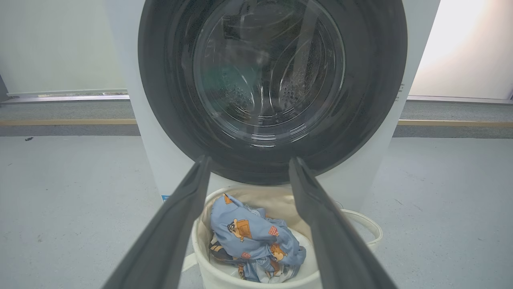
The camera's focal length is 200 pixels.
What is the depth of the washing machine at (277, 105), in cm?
44.2
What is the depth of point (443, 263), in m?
0.55
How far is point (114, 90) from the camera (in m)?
1.26
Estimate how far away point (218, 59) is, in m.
0.41
